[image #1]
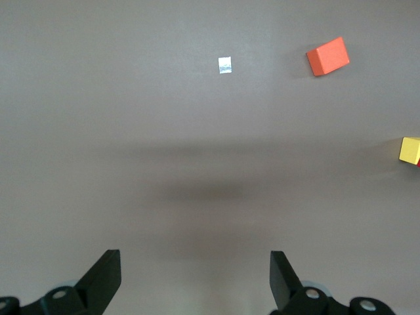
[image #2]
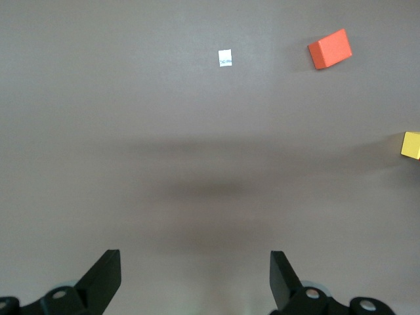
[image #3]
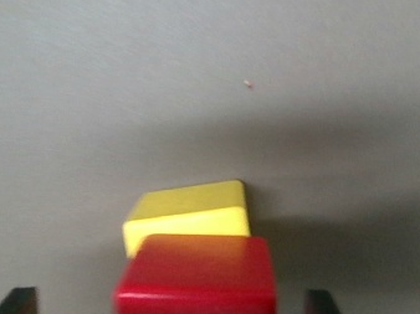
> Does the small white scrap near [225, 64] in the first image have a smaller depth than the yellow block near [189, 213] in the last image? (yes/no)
no
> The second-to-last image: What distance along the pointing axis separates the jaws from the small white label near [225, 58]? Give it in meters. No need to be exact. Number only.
0.35
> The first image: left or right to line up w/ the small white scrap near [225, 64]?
right
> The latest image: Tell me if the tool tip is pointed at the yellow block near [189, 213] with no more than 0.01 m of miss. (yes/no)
no
